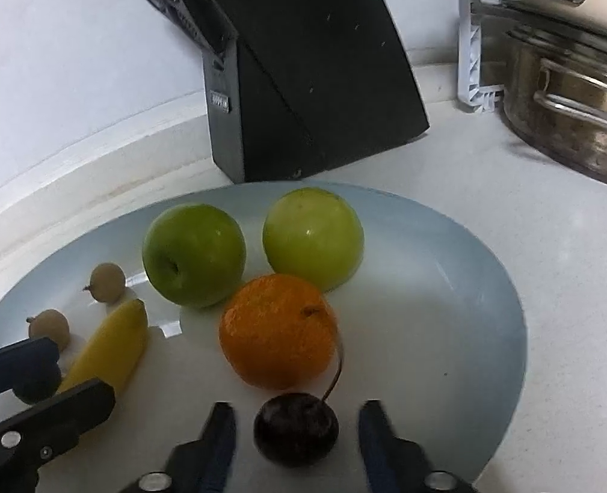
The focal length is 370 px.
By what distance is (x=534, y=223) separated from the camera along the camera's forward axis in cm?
21.3

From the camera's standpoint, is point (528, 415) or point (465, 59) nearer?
point (528, 415)

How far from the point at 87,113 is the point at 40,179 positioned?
0.251 feet

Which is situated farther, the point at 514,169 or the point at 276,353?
the point at 514,169

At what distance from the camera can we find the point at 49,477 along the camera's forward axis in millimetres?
116

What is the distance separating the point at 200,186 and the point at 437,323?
22.0 centimetres

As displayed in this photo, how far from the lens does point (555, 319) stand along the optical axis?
0.155 metres

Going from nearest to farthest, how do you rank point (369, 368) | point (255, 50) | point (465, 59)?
1. point (369, 368)
2. point (255, 50)
3. point (465, 59)

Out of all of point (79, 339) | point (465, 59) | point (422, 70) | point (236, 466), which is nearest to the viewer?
point (236, 466)

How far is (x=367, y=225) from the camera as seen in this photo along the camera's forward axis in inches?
8.01

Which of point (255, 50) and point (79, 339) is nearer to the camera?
point (79, 339)

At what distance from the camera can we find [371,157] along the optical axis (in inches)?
11.70

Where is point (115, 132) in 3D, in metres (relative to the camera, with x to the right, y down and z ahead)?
(-0.169, -0.111, 0.300)

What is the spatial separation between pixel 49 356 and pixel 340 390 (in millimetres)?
132

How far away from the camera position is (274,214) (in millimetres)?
171

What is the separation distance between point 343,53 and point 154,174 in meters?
0.201

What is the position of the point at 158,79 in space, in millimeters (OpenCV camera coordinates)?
(-126, -155, 291)

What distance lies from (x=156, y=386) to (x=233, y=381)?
0.038 metres

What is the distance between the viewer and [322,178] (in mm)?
278

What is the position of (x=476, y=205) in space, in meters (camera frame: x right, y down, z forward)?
(0.116, -0.031, 0.232)

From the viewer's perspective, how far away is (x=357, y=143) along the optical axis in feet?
0.927

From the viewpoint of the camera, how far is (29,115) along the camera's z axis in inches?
9.97

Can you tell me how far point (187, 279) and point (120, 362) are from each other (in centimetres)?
4.9
